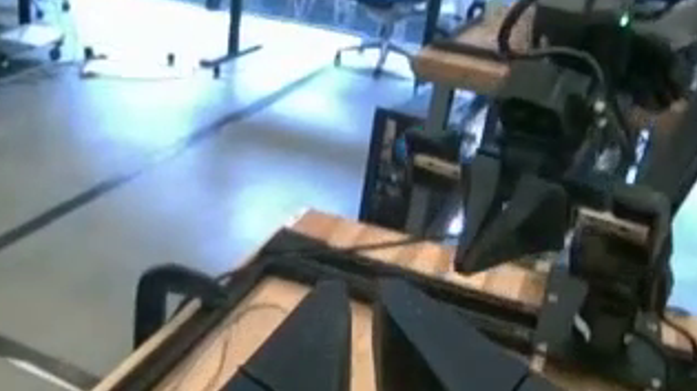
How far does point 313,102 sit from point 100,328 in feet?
8.152

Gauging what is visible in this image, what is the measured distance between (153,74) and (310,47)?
128.8 centimetres

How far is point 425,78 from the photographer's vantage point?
2.031 m

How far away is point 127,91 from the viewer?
13.301 ft

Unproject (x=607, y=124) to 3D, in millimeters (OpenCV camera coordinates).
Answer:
(180, -50, 513)

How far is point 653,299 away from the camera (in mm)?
702

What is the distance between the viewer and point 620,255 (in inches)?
27.15

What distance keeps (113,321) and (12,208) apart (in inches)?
33.83

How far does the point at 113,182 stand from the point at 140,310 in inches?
93.16

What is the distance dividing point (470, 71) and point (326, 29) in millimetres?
3307

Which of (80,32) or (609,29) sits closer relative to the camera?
(609,29)

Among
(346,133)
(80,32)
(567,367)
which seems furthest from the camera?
(80,32)

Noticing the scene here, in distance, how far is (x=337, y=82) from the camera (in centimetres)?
479.9

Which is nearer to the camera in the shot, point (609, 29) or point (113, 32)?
point (609, 29)

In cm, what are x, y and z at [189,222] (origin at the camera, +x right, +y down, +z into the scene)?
(-62.5, 10.2, 276.7)

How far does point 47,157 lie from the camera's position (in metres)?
3.127

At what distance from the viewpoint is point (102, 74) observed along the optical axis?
430.7cm

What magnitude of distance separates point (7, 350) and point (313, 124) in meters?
2.296

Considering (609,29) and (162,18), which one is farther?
(162,18)

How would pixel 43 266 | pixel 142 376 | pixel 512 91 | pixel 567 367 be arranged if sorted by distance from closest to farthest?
1. pixel 512 91
2. pixel 142 376
3. pixel 567 367
4. pixel 43 266

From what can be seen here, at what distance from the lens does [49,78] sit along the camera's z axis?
13.552 feet

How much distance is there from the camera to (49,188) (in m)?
2.860

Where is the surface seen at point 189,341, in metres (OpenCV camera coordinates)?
(-0.155, 0.141, 0.686)
